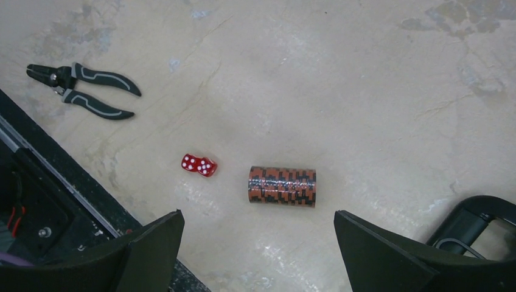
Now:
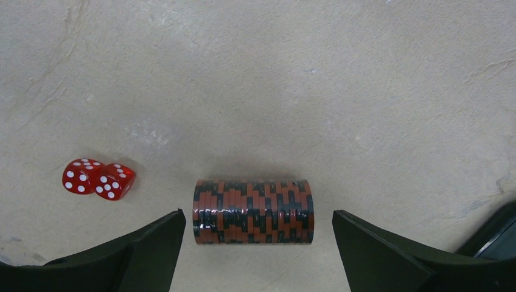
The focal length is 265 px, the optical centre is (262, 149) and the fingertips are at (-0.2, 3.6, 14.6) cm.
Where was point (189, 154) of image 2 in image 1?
[249, 155]
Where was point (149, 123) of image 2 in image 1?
[230, 136]
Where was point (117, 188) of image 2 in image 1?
[207, 171]
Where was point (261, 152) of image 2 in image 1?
[290, 155]
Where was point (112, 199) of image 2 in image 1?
[204, 176]
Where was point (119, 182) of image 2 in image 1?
[208, 168]
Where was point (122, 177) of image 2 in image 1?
[209, 165]
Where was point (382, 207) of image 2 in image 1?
[369, 197]
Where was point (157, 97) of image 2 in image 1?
[236, 123]
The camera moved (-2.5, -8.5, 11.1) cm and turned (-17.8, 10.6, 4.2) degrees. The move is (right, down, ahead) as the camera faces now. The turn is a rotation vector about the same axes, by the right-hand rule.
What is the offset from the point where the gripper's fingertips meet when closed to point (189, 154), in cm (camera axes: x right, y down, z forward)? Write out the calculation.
Match in image 1: (249, 155)
Lens distortion: small
Corrected for the turn = (249, 155) rotated by (17.8, -10.6, -4.2) degrees = (194, 72)
Shift in y = 72 - 154 = -82 px
Pixels from centre = 72 - 149 = -77 px
Depth = (focal length * move down - pixels from centre * move ahead) / shift = (265 * (-8.5) - (-77) * 11.1) / (-82) = (-2252.5 - (-854.7)) / (-82) = -1397.8 / (-82) = 17.0 cm
Right of the camera = (x - centre x) * depth / focal length = (189 - 262) * 17.0 / 265 = -4.7 cm
Down from the camera = (y - centre y) * depth / focal length = (154 - 149) * 17.0 / 265 = 0.3 cm
From the fingertips = (right, down, depth) - fingertips = (-4.7, 0.3, 17.0) - (-0.2, 3.6, 14.6) = (-4.5, -3.3, 2.4) cm
Is that point where the fingertips would close? no
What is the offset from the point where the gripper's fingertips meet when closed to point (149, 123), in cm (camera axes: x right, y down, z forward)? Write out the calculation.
Match in image 1: (230, 136)
Lens distortion: small
Corrected for the turn = (230, 136) rotated by (17.8, -10.6, -4.2) degrees = (170, 51)
Shift in y = 51 - 123 = -72 px
Pixels from centre = 51 - 149 = -98 px
Depth = (focal length * move down - pixels from centre * move ahead) / shift = (265 * (-8.5) - (-98) * 11.1) / (-72) = (-2252.5 - (-1087.8)) / (-72) = -1164.7 / (-72) = 16.2 cm
Right of the camera = (x - centre x) * depth / focal length = (149 - 262) * 16.2 / 265 = -6.9 cm
Down from the camera = (y - centre y) * depth / focal length = (123 - 149) * 16.2 / 265 = -1.6 cm
From the fingertips = (right, down, depth) - fingertips = (-6.9, -1.6, 16.2) - (-0.2, 3.6, 14.6) = (-6.7, -5.2, 1.6) cm
Is that point where the fingertips would close? no
